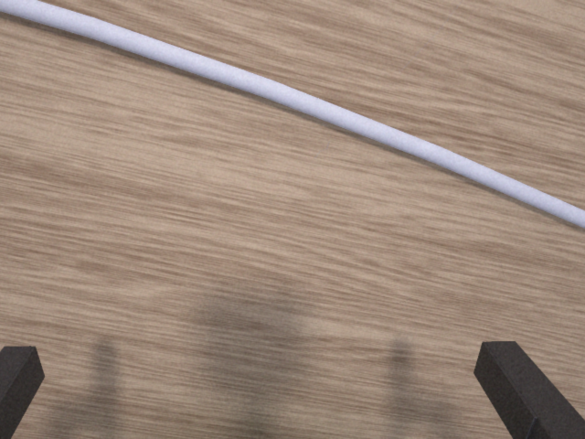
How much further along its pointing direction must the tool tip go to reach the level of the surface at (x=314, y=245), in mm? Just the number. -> 68
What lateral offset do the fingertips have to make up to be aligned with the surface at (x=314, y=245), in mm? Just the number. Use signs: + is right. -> 24
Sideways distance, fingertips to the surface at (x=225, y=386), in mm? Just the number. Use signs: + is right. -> -13
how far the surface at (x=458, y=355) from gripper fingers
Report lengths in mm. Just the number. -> 134
